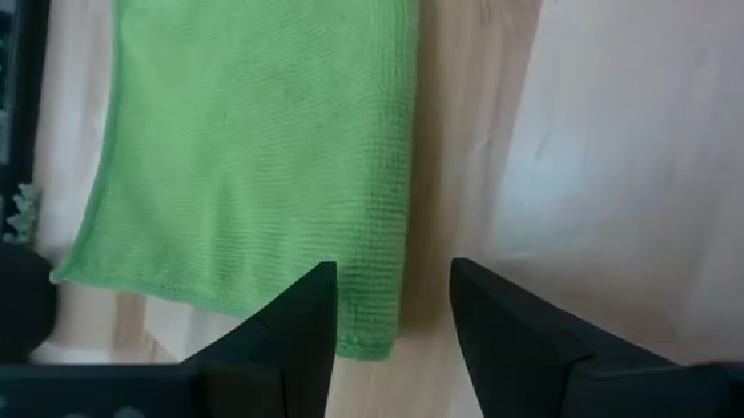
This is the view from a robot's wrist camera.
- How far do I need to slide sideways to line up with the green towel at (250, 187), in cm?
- 5.0cm left.
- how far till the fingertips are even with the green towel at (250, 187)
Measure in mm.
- 65mm.
